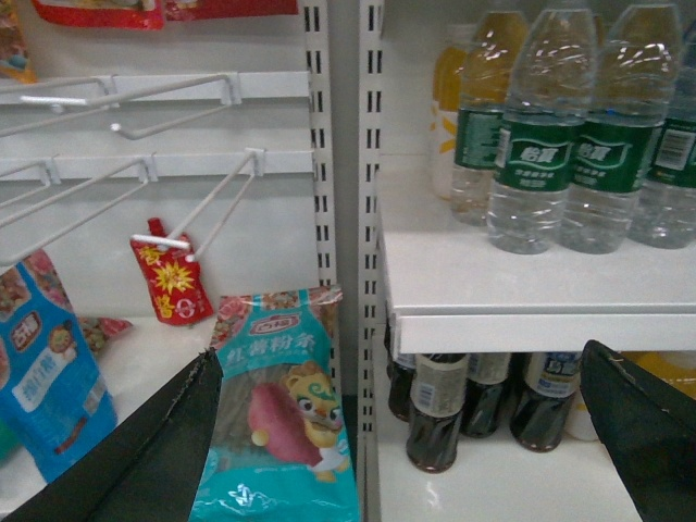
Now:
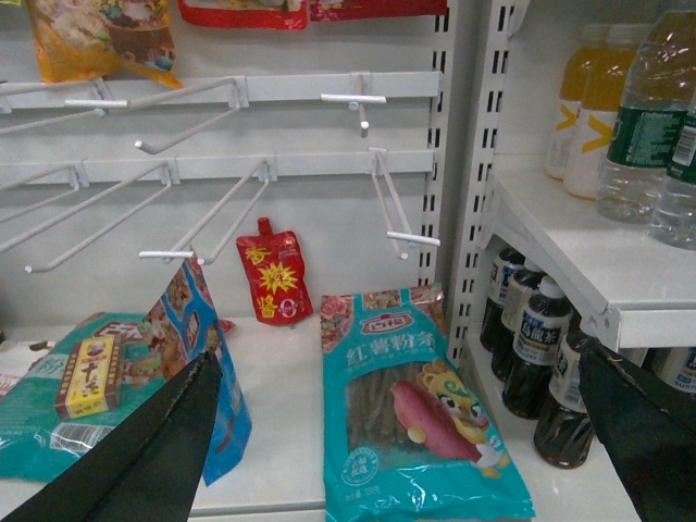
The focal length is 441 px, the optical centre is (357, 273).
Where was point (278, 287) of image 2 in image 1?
[174, 287]
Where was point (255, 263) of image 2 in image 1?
[149, 263]
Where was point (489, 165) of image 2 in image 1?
[377, 166]
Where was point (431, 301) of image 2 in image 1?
[328, 302]
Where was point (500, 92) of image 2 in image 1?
[379, 93]
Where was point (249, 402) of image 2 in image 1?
[120, 403]
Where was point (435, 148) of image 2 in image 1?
[319, 148]
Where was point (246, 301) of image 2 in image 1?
[147, 301]
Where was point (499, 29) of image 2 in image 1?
[370, 29]
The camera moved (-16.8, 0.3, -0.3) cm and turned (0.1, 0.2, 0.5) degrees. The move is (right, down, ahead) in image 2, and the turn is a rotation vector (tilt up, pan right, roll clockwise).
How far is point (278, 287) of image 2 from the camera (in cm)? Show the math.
Same point in image 1: (174, 287)
Lens distortion: small
With the camera's turn undone = (174, 287) rotated by (-0.1, -0.2, -0.5) degrees = (172, 289)
Parallax in x = 172 - 278 = -106 px
Pixels from centre = 172 - 357 = -185 px
Depth = (focal length * move right - pixels from centre * move ahead) / parallax = (441 * (-16.8) - (-185) * (-0.3)) / (-106) = (-7408.8 - 55.5) / (-106) = -7464.3 / (-106) = 70.4 cm
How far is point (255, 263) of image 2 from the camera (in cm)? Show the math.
Same point in image 1: (149, 263)
Lens distortion: small
With the camera's turn undone = (149, 263) rotated by (-0.1, -0.2, -0.5) degrees = (147, 266)
Parallax in x = 147 - 255 = -108 px
Pixels from centre = 147 - 357 = -210 px
Depth = (focal length * move right - pixels from centre * move ahead) / parallax = (441 * (-16.8) - (-210) * (-0.3)) / (-108) = (-7408.8 - 63) / (-108) = -7471.8 / (-108) = 69.2 cm
